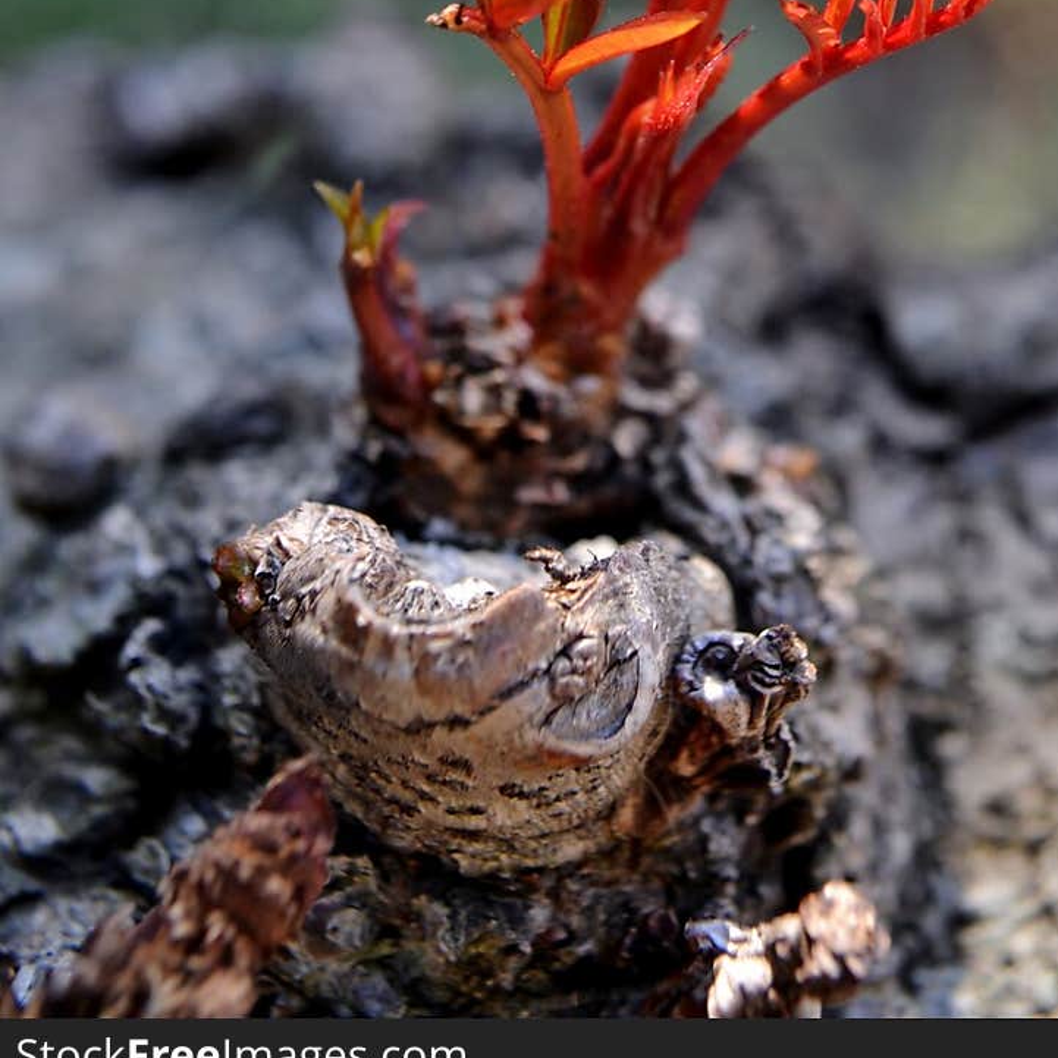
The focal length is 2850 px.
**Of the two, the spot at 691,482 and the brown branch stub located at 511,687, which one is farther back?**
the spot at 691,482

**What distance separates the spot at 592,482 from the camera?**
17.8 centimetres

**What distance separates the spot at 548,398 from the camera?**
17.7 centimetres

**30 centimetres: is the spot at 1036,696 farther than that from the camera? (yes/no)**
no

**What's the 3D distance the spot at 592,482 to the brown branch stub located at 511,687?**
3.2 centimetres

